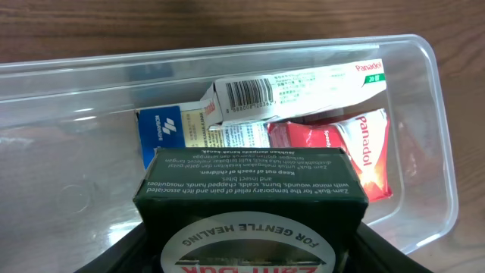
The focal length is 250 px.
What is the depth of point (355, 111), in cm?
18.5
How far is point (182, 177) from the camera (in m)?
0.07
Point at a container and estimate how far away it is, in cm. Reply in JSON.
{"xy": [71, 164], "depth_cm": 17.5}
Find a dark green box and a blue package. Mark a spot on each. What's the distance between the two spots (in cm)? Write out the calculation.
Dark green box: at (251, 211), depth ≈ 6.5 cm
Blue package: at (161, 129), depth ≈ 16.5 cm
Difference in the image plane ≈ 6.3 cm
Depth difference = 16.5 - 6.5 = 10.0 cm
Total distance = √(difference in the image plane² + depth difference²) = √(6.3² + 10.0²) = 11.8 cm
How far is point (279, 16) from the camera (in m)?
0.23
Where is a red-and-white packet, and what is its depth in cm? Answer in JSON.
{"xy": [358, 133], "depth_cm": 17.3}
